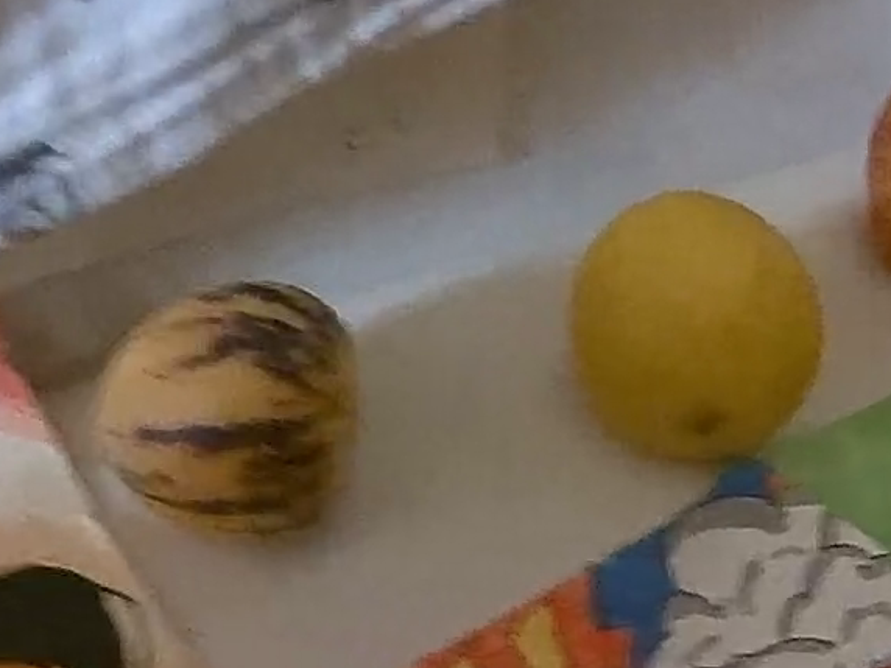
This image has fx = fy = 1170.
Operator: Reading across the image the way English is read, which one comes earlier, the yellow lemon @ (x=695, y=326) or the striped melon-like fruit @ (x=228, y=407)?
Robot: the striped melon-like fruit
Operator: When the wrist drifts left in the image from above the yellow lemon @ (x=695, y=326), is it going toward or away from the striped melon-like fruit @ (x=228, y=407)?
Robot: toward
